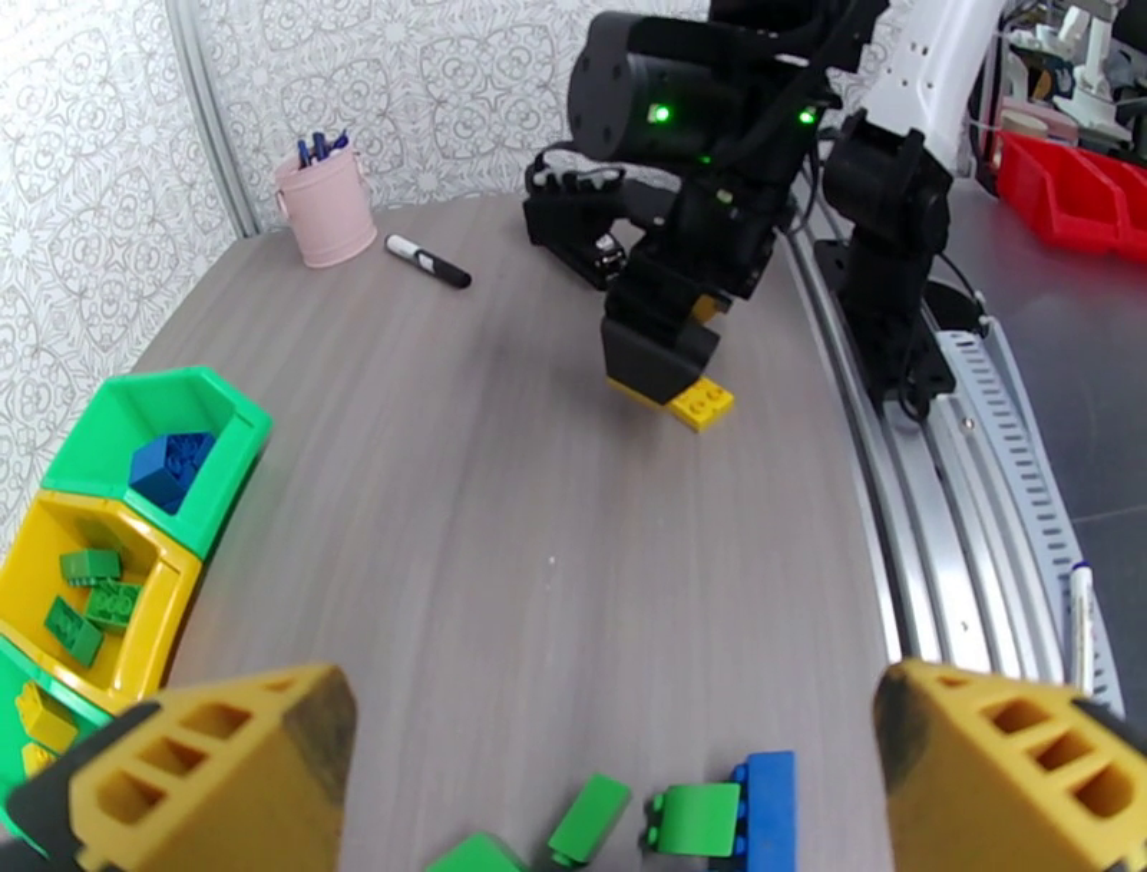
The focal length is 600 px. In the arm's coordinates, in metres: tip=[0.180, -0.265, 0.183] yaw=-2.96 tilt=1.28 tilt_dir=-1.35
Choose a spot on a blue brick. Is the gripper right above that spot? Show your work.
Blue brick: pixel (770, 803)
Where the gripper would land: (652, 821)
Offset right in the picture ≈ 0.047 m
Offset up in the picture ≈ 0.000 m
Picture right, in the arm's axes = (cos(yaw), sin(yaw)) = (cos(-2.96), sin(-2.96)) = (-0.984, -0.181)
Picture up, in the arm's axes = (-sin(yaw), cos(yaw)) = (0.181, -0.984)
Move = offset right × picture right + offset up × picture up = 0.047 × (-0.984, -0.181) + 0.000 × (0.181, -0.984) = (-0.046, -0.009) m
Target = tip + move = (0.180, -0.265) + (-0.046, -0.009) = (0.134, -0.274) m
Distance to move = √((-0.046)² + (-0.009)²) = 0.047 m
Lined up (within 0.02 m)? 0.047 ≥ 0.02, so no
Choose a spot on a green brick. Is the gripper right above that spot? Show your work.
Green brick: pixel (697, 821)
Where the gripper would land: (652, 821)
Offset right in the picture ≈ 0.019 m
Offset up in the picture ≈ -0.004 m
Picture right, in the arm's axes = (cos(yaw), sin(yaw)) = (cos(-2.96), sin(-2.96)) = (-0.984, -0.181)
Picture up, in the arm's axes = (-sin(yaw), cos(yaw)) = (0.181, -0.984)
Move = offset right × picture right + offset up × picture up = 0.019 × (-0.984, -0.181) + (-0.004) × (0.181, -0.984) = (-0.019, 0.000) m
Target = tip + move = (0.180, -0.265) + (-0.019, 0.000) = (0.161, -0.265) m
Distance to move = √((-0.019)² + 0.000²) = 0.019 m
Lined up (within 0.02 m)? 0.019 < 0.02, so yes
